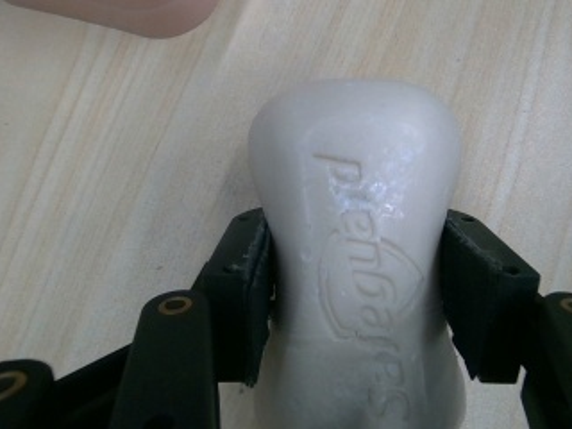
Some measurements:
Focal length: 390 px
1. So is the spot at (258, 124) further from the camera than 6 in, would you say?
no
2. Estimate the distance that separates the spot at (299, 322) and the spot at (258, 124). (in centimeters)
About 4.4 cm.
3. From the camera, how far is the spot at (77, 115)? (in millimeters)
Around 133 mm.
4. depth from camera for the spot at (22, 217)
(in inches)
The spot at (22, 217) sits about 5.1 in away.
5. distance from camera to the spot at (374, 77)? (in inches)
Roughly 4.9 in from the viewpoint.
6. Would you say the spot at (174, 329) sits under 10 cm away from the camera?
yes
